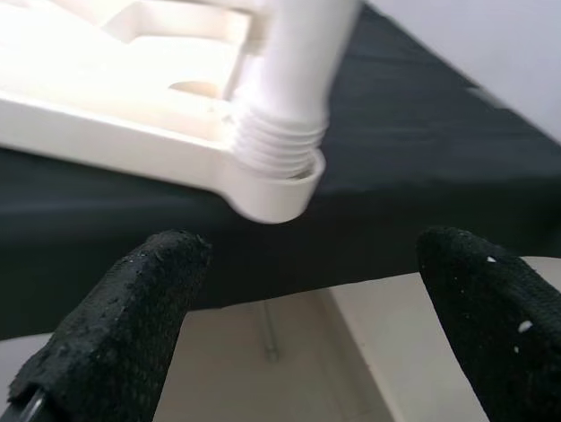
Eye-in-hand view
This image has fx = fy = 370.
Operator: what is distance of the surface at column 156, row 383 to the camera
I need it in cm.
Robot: It's about 6.6 centimetres away.
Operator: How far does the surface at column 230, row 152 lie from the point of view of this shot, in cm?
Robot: Depth: 21.4 centimetres.
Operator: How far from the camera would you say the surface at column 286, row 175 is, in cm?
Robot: Around 21.5 centimetres.
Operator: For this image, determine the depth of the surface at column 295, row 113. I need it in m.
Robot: Its depth is about 0.194 metres.
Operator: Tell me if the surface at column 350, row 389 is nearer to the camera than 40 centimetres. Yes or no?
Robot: No
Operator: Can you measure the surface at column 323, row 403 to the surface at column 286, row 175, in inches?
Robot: 28.6 inches or so.
